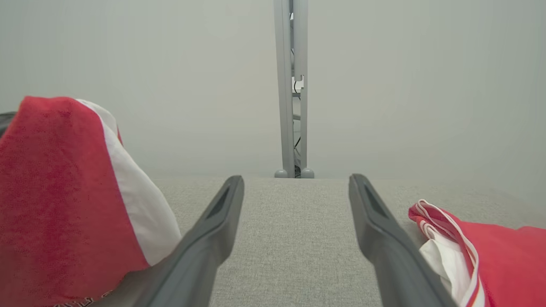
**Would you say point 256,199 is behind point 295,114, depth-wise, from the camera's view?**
no

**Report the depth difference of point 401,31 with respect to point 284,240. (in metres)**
By about 0.291 metres.

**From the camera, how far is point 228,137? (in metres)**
Roughly 0.728 metres.

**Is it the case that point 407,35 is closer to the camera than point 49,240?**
no

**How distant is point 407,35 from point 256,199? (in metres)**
Approximately 0.513 metres.

